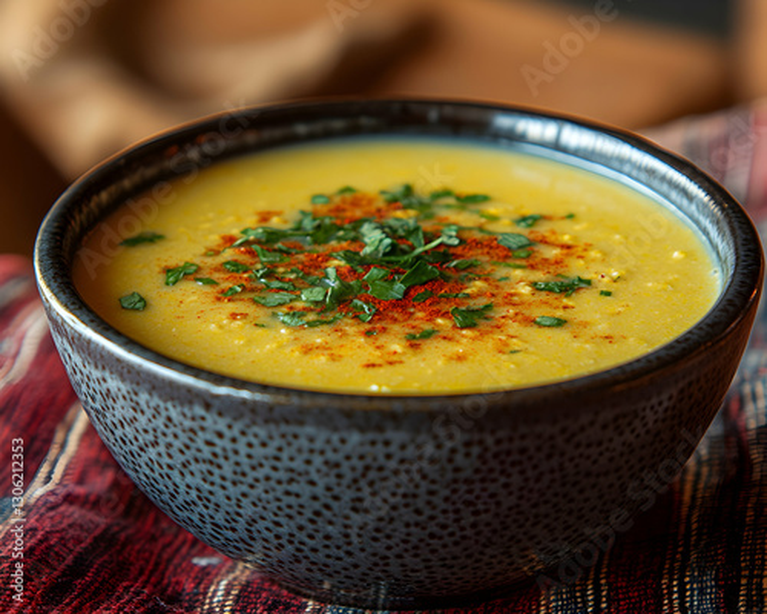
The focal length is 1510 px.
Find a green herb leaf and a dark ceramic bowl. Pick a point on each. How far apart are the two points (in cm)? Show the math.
Green herb leaf: pixel (562, 286), depth ≈ 34.8 cm
Dark ceramic bowl: pixel (404, 452), depth ≈ 28.3 cm
Difference across the image ≈ 4.9 cm
Depth difference = 34.8 − 28.3 = 6.5 cm
Straight-line distance = √(difference across the image² + depth difference²) = √(4.9² + 6.5²) = 8.1 cm
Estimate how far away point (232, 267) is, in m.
0.360
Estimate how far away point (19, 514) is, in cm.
36.4
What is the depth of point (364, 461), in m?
0.285
